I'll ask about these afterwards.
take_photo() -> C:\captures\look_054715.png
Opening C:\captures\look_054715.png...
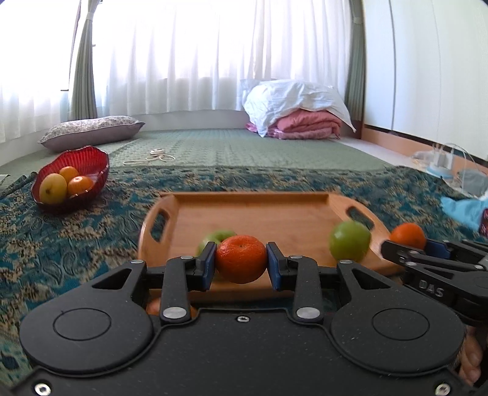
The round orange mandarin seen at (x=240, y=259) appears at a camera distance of 124 mm.
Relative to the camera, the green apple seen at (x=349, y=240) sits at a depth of 256 mm.
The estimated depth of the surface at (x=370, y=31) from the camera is 1254 mm.
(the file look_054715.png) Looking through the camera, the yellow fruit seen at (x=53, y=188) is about 344 mm away.
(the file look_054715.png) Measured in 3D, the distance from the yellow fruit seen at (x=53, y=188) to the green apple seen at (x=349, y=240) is 528 mm.
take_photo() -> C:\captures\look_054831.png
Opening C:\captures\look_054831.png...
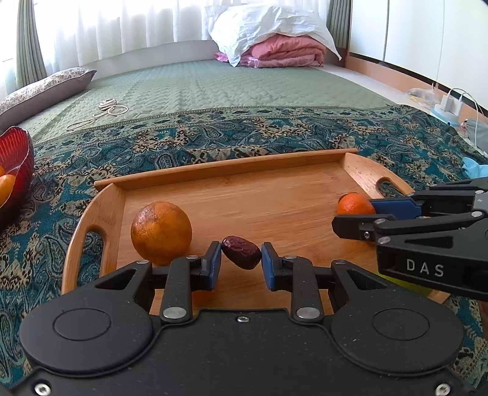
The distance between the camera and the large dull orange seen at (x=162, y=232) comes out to 161 mm.
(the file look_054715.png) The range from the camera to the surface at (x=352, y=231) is 260 mm.
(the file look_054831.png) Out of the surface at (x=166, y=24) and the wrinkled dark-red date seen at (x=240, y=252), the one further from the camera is the surface at (x=166, y=24).
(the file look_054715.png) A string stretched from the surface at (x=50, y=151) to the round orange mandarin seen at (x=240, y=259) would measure 1438 mm.
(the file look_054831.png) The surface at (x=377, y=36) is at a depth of 988 mm.
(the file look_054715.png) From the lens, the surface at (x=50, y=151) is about 970 mm away.
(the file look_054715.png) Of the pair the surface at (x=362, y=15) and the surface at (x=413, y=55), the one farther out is the surface at (x=362, y=15).
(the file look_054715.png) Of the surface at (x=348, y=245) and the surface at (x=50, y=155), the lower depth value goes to the surface at (x=348, y=245).
